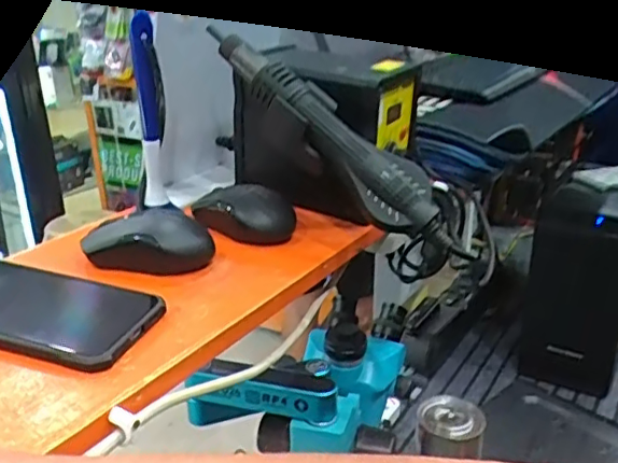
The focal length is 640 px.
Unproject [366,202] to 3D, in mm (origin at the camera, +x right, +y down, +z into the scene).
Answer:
(48, -24, 529)

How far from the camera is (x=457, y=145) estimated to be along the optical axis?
2.508 ft

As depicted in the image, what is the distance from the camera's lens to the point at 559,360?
1174 mm

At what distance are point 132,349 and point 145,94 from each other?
26.4 centimetres

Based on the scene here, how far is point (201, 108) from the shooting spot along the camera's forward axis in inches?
27.89

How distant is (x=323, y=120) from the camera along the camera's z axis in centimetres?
54.8

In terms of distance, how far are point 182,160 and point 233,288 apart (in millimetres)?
268

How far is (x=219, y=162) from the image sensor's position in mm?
756

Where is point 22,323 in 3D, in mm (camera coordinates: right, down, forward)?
(-184, 59, 410)

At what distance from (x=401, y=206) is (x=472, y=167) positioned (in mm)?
283

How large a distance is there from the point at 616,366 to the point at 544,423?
22.9cm

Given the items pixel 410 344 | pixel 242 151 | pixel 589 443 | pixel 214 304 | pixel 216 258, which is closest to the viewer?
pixel 214 304

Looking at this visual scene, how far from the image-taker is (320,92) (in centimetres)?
57.7

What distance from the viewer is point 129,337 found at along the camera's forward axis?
1.322 ft

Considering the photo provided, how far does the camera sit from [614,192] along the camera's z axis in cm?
118.2

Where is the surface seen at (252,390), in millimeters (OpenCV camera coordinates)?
(-58, 164, 661)

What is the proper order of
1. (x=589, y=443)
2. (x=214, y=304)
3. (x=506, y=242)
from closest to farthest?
(x=214, y=304) < (x=589, y=443) < (x=506, y=242)

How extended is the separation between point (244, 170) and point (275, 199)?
11.0 cm

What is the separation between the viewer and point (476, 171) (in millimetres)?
767

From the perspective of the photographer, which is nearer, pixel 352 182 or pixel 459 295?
pixel 352 182

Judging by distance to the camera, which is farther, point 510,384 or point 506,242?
point 506,242

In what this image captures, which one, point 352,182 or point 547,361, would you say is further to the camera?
point 547,361

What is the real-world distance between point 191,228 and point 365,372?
355 mm
